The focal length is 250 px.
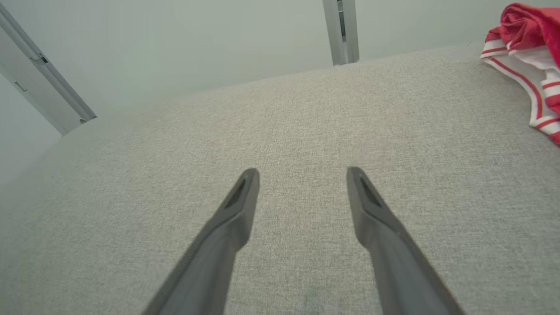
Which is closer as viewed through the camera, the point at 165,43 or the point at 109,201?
the point at 109,201

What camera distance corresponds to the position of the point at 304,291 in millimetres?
162

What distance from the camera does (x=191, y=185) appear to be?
265 millimetres

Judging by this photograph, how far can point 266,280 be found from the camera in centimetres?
17.4

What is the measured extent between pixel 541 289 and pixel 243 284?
18.1 centimetres

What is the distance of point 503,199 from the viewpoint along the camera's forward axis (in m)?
0.161

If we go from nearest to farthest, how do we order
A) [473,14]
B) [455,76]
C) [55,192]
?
[455,76]
[55,192]
[473,14]

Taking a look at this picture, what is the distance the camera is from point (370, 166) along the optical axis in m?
0.212

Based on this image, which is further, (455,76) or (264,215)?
(455,76)

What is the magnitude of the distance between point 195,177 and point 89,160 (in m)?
0.237

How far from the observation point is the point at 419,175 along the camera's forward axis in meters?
0.192

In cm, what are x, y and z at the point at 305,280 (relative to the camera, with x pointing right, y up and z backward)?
(1.8, -8.4, -16.6)

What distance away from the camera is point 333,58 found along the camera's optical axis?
71.3 centimetres

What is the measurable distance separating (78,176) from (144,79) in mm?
629

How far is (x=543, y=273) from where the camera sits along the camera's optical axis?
4.99 inches

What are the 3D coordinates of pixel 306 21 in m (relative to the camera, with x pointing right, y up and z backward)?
(0.073, 0.372, -0.657)

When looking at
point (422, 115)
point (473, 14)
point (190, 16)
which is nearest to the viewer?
point (422, 115)

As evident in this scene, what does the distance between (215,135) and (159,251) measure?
0.512 feet

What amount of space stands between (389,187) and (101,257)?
10.65 inches

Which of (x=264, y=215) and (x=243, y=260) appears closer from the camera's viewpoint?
(x=243, y=260)

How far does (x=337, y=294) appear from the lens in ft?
0.506

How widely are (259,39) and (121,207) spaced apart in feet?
1.979

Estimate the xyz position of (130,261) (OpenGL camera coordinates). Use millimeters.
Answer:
(-133, -92, -223)
